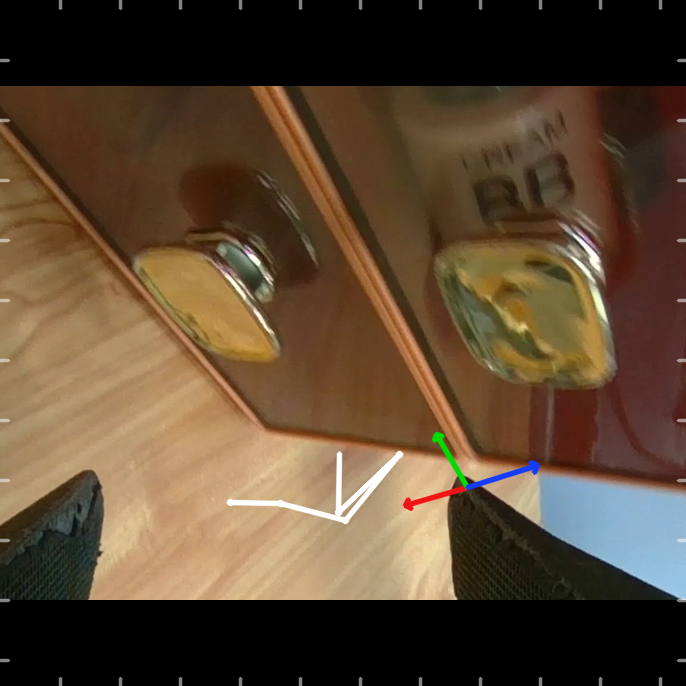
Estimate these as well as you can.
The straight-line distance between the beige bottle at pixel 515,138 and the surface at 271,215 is 5.5 cm.
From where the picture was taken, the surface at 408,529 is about 36.9 cm away.
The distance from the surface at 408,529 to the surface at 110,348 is 21.2 cm.
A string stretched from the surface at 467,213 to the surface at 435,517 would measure 28.4 cm.
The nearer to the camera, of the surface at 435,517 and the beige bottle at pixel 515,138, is the beige bottle at pixel 515,138.
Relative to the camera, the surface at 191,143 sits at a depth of 14.9 cm.
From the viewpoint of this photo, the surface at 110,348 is 20.1 cm away.
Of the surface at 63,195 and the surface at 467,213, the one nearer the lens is the surface at 467,213.
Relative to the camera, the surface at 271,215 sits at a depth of 15.9 cm.
